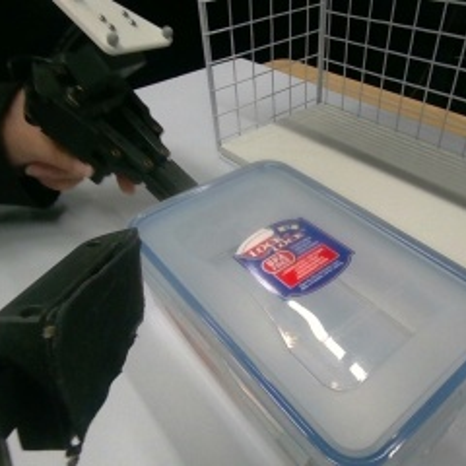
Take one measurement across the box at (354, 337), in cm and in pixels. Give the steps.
Actual span ≈ 19.1 cm
Opposite edges: (204, 186), (444, 427)
Span in the image = √((444 − 204)² + (427 − 186)²) = 340 px
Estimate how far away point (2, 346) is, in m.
0.060
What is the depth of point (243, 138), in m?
0.451
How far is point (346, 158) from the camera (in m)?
0.416
